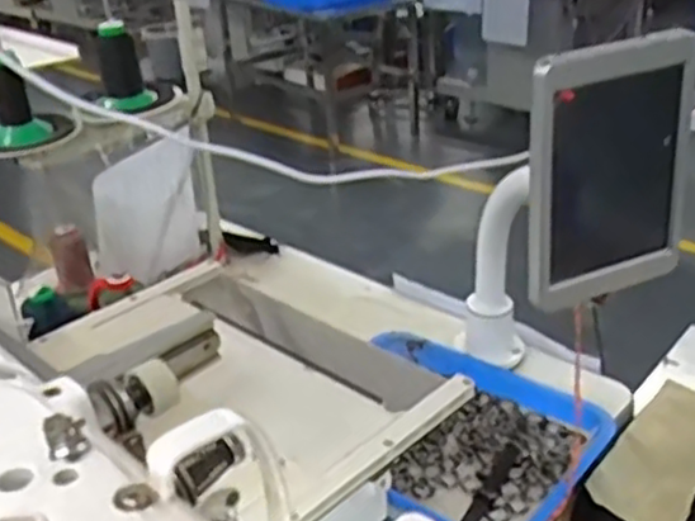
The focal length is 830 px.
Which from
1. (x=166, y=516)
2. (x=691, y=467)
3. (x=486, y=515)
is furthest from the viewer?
(x=691, y=467)

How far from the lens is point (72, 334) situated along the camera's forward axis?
0.776 m

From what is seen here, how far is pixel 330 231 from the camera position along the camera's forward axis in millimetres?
2639

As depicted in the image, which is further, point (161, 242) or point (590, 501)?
point (161, 242)

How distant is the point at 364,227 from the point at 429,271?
0.292 m

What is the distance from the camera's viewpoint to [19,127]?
0.867m

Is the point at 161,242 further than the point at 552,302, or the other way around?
the point at 161,242

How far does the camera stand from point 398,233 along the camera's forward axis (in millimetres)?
2509

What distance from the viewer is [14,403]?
0.264 metres

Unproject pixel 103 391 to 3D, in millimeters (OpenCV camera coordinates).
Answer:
(-84, 45, 290)

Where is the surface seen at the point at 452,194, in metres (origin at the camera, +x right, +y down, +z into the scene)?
(0.311, -0.196, 2.469)

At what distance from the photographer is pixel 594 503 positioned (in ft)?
2.545

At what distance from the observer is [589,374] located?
88.0cm

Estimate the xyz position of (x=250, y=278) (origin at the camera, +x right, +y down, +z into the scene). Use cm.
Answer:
(-12.8, 2.3, 110.0)

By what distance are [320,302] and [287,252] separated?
0.136 meters

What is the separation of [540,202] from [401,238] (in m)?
1.852

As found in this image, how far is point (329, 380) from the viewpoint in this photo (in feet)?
2.324

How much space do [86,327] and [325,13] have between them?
218.1 centimetres

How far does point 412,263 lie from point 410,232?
0.105m

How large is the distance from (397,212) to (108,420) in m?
2.277

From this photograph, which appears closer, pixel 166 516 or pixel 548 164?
pixel 166 516

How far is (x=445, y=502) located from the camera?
0.739 meters

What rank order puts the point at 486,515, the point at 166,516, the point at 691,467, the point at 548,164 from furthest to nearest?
the point at 691,467 → the point at 486,515 → the point at 548,164 → the point at 166,516
